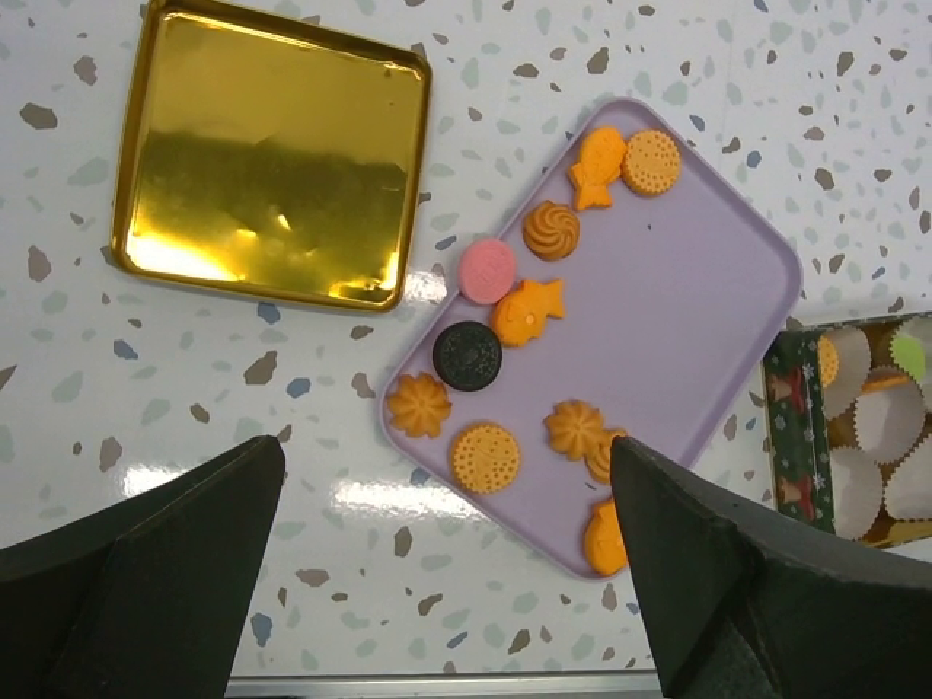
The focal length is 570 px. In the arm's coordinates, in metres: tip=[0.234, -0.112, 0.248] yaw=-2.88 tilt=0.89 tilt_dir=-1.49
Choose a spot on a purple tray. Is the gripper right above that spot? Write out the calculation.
Purple tray: at (686, 293)
Going straight down, the gripper lands at: (379, 400)
Gap right in the image ≈ 0.231 m
Gap up in the image ≈ 0.080 m
Image right, in the arm's axes = (cos(yaw), sin(yaw)) = (cos(-2.88), sin(-2.88)) = (-0.966, -0.259)
Image up, in the arm's axes = (-sin(yaw), cos(yaw)) = (0.259, -0.966)
Move = gap right × image right + gap up × image up = 0.231 × (-0.966, -0.259) + 0.080 × (0.259, -0.966) = (-0.202, -0.137) m
New position = tip + move = (0.234, -0.112) + (-0.202, -0.137) = (0.032, -0.249) m
Length of the move = √((-0.202)² + (-0.137)²) = 0.244 m
Lined up (within 0.02 m)? 0.244 ≥ 0.02, so no
